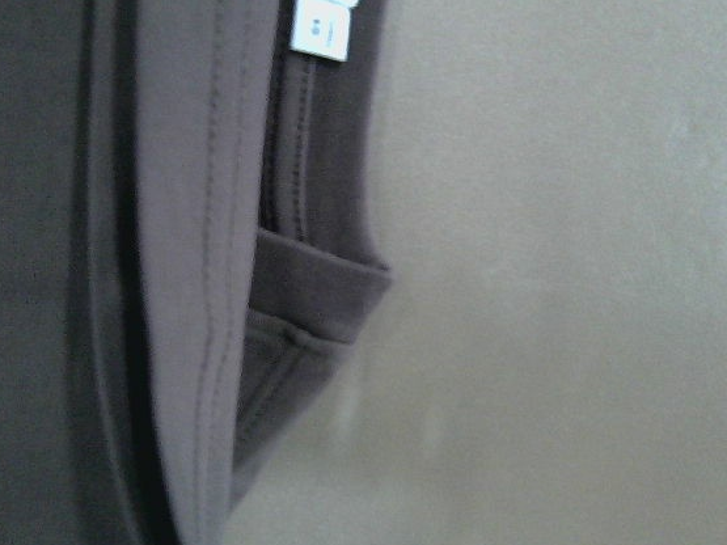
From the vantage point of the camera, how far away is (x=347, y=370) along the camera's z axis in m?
0.142

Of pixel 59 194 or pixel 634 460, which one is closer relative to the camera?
pixel 59 194

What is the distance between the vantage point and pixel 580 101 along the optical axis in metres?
0.150

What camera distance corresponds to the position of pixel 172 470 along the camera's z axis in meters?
0.130

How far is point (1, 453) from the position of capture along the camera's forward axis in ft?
0.408

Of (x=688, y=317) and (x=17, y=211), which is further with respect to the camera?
(x=688, y=317)

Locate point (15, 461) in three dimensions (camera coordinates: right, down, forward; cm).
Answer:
(-7.3, 4.0, 12.5)

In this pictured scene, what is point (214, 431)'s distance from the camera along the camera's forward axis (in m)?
0.131

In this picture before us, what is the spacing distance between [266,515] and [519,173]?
101 millimetres

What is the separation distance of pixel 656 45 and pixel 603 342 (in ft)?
0.252

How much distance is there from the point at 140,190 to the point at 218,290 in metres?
0.025

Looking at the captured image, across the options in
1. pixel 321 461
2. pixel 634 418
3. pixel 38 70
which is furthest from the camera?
pixel 634 418

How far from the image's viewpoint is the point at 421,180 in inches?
5.54

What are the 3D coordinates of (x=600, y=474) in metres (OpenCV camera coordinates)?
(0.065, 0.055, 0.167)

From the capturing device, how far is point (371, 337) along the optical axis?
5.62 inches

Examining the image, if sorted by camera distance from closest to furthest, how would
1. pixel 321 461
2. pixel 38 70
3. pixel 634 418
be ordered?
pixel 38 70 → pixel 321 461 → pixel 634 418

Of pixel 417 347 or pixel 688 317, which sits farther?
pixel 688 317

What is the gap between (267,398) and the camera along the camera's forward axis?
0.446 feet

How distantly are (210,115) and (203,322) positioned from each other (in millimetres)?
42

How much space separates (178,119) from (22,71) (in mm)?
30

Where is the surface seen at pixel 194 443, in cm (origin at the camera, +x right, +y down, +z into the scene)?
(-3.7, 3.7, 13.0)

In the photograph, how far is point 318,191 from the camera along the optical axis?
13.3 centimetres

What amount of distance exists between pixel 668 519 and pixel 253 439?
124 millimetres
